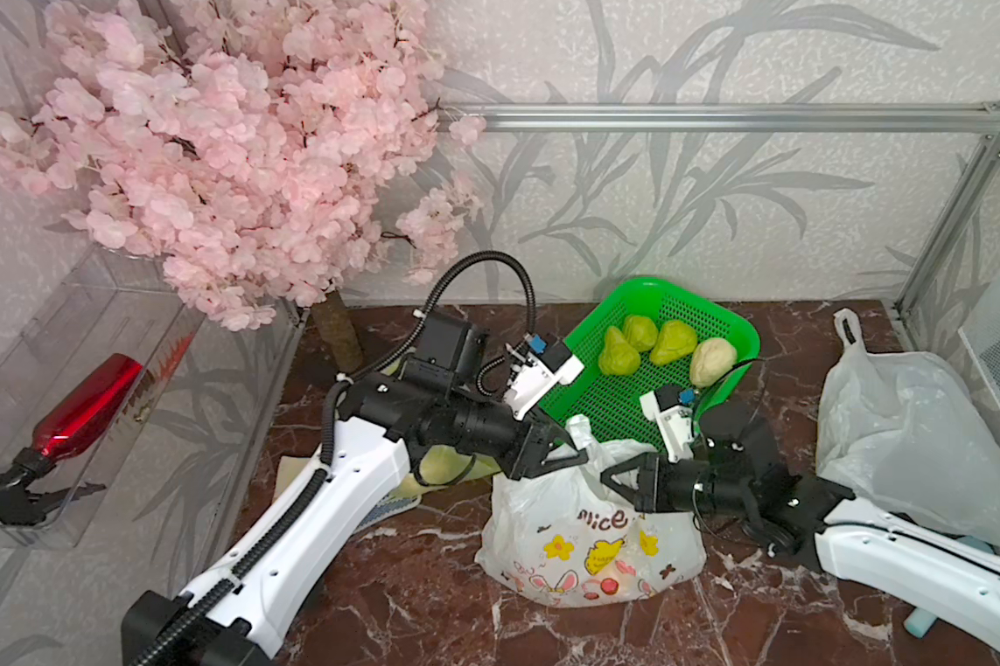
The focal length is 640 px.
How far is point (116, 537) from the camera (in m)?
0.815
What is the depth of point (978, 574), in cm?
48.6
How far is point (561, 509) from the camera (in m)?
0.742
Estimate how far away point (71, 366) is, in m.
0.728
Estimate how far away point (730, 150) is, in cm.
103.7
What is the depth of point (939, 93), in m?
0.957
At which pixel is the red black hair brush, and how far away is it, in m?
(12, 493), 0.596 m
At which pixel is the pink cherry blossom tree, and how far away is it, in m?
(262, 141), 0.732 m
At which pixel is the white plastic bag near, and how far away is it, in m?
(912, 422), 0.981 m
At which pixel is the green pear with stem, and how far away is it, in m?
(617, 358), 1.071 m
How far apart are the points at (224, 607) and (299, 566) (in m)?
0.051
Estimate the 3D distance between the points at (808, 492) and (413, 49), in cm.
66.4
